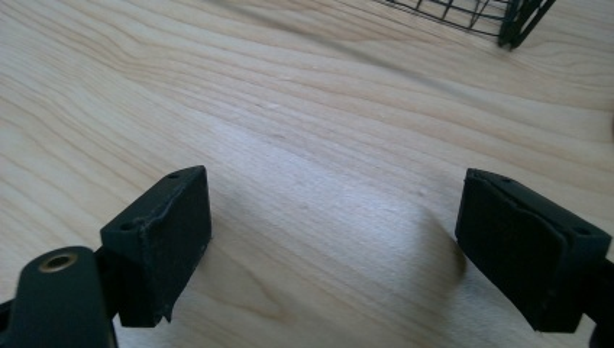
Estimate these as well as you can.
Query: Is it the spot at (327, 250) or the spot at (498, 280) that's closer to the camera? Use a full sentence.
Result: Checking the spot at (327, 250) against the spot at (498, 280), the one with less depth is the spot at (498, 280).
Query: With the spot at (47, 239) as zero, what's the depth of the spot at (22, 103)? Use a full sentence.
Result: The spot at (22, 103) is more remote from the camera than the spot at (47, 239) by 2.2 cm.
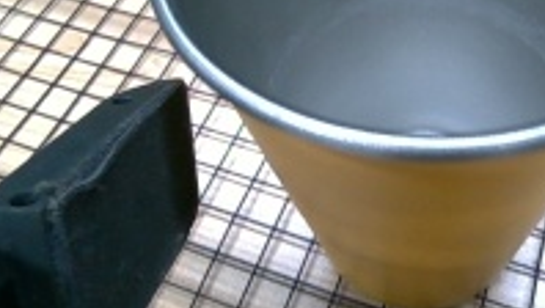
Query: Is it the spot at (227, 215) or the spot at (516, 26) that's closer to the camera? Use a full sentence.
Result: Checking the spot at (227, 215) against the spot at (516, 26), the one with less depth is the spot at (516, 26).
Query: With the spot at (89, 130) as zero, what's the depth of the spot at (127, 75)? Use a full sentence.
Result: The spot at (127, 75) is more remote from the camera than the spot at (89, 130) by 15.4 cm.
